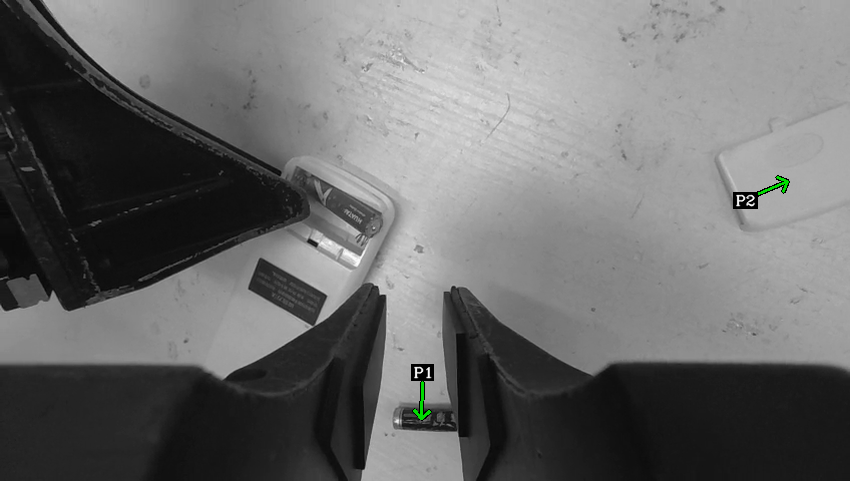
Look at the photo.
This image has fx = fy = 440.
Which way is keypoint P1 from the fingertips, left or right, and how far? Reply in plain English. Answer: 0.3 cm right or so.
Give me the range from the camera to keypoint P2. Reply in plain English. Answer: Looks like 16.4 cm.
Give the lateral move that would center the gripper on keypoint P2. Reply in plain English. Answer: 14.3 cm right.
